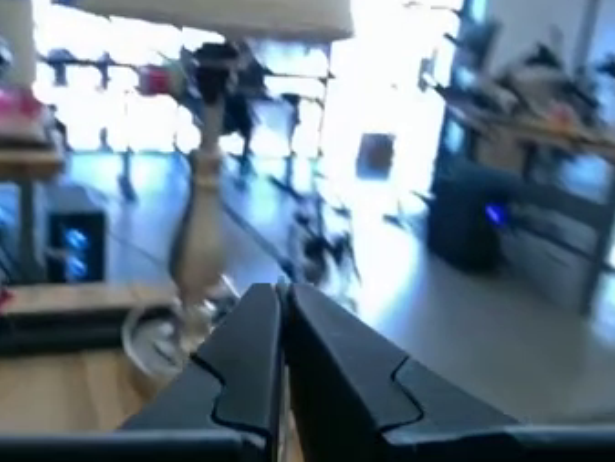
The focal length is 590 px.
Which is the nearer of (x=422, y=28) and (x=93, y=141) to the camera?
(x=93, y=141)

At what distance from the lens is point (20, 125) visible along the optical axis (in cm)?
184.8

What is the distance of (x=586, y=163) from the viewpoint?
3544 mm

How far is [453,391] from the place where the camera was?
7.0cm

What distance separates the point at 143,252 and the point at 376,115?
2800 millimetres

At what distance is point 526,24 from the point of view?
15.628 ft

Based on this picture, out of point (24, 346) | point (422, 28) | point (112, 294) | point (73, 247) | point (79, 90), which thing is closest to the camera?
point (24, 346)

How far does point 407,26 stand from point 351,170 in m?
1.301

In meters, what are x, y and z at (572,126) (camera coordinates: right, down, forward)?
(1.435, -0.574, 3.410)

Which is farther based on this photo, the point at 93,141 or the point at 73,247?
the point at 93,141

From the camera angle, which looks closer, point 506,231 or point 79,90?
point 506,231

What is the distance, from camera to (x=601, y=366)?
2.662 metres

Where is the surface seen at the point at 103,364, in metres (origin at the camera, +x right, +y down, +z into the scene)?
(-0.222, 0.144, 0.625)

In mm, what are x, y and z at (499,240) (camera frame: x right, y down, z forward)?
(1088, 49, 3566)

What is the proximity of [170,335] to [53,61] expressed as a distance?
14.612 feet

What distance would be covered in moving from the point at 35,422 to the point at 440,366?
213.0cm

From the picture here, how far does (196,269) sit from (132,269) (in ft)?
8.016

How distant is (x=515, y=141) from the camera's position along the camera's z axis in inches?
144.73

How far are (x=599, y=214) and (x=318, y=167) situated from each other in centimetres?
245.3

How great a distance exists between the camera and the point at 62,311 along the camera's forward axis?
694 millimetres

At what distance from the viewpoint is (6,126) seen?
5.891ft

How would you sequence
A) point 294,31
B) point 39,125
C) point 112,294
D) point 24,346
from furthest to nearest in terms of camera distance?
point 39,125 → point 112,294 → point 24,346 → point 294,31

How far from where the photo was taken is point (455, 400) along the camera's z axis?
6.8cm
